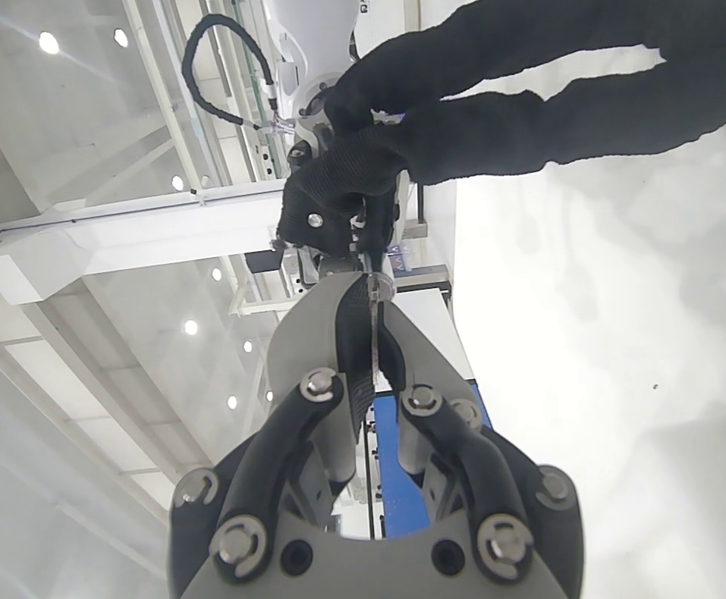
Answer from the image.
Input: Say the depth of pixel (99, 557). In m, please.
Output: 4.597 m
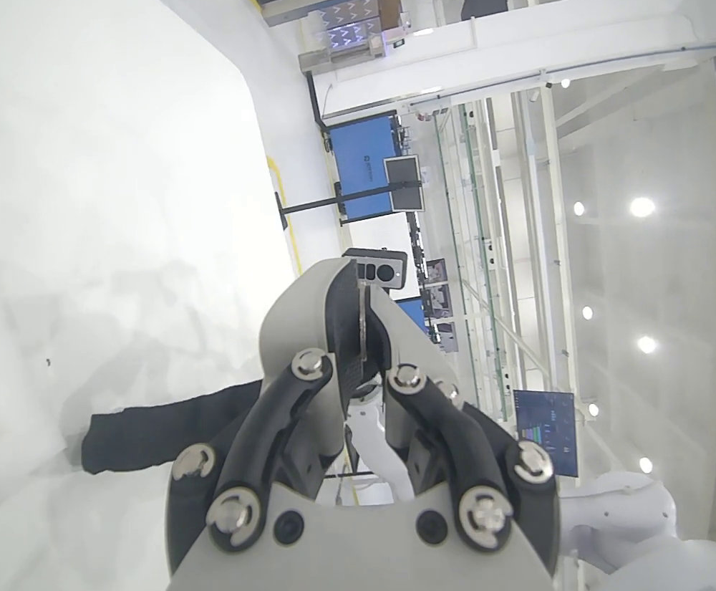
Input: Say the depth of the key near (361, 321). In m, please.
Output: 0.127 m
